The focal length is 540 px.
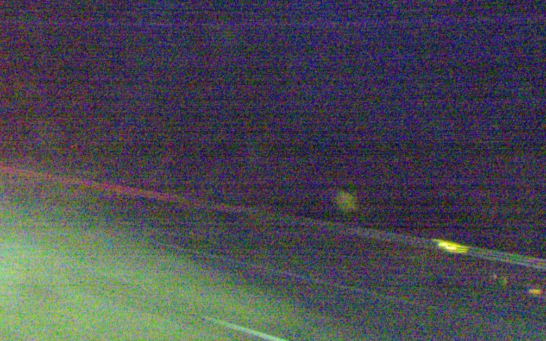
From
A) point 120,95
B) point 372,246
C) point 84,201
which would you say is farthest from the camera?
point 120,95

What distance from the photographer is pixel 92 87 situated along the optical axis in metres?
34.5

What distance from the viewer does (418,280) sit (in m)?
12.3

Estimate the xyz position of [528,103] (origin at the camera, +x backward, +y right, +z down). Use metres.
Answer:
(-40.01, 17.70, -4.50)

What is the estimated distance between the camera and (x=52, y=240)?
30.0ft

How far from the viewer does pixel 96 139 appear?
3594 centimetres

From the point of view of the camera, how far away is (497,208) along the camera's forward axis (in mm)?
27625

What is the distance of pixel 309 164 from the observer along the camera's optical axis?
35772 millimetres

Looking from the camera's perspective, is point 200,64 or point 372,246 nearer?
point 372,246

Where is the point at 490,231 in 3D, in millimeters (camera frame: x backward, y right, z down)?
(-27426, 10389, 2854)

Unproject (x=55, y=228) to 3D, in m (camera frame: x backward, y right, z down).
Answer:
(-10.61, -4.50, 1.16)

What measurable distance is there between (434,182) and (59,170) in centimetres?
2636

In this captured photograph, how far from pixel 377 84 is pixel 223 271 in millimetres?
20783

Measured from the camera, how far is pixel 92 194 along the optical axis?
80.6 feet

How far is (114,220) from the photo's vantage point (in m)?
14.3

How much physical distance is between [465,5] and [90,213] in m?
14.5

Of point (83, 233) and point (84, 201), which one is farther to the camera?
point (84, 201)

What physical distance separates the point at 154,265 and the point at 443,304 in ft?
15.5

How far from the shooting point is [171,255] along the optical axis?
31.2 ft

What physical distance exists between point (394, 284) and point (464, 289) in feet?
6.21

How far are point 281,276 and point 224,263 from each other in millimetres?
1098

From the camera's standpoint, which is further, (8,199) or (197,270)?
(8,199)

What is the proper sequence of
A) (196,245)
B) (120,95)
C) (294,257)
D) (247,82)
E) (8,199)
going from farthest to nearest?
1. (120,95)
2. (247,82)
3. (8,199)
4. (294,257)
5. (196,245)
